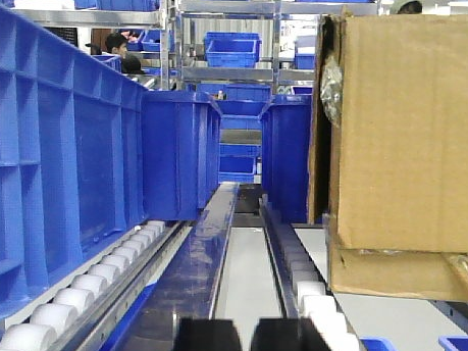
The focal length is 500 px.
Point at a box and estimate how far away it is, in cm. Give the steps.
Position in the image: (434, 165)
Opposite edges: (440, 16), (440, 298)
Apparent span = 298 - 16 = 282 px
Real span ≈ 18.7 cm
Distance from the camera = focal length · real span / apparent span = 500 · 18.7 / 282 = 33.2 cm
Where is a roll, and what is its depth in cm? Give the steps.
Position in the image: (32, 339)
Opposite edges: (6, 331), (49, 346)
Apparent span = √((49 - 6)² + (346 - 331)²) = 46 px
Real span ≈ 2.4 cm
Distance from the camera = focal length · real span / apparent span = 500 · 2.4 / 46 = 26.1 cm
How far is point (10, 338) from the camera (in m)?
0.273
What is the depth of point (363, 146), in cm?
33.7
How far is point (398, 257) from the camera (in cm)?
34.9
